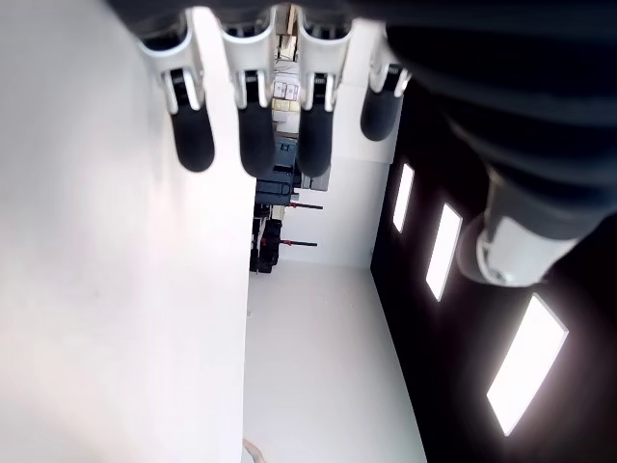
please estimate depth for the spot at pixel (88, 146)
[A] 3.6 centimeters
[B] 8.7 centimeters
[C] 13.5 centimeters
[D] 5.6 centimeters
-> B
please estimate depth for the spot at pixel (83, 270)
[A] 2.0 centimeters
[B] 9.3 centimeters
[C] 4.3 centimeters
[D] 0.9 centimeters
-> B
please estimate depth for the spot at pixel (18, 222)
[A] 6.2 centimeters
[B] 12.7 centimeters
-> A
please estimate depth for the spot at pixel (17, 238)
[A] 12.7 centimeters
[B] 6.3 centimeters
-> B
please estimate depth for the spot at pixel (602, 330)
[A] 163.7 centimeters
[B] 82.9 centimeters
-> A
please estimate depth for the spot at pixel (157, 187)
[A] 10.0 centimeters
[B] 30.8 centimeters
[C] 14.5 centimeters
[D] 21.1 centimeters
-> C
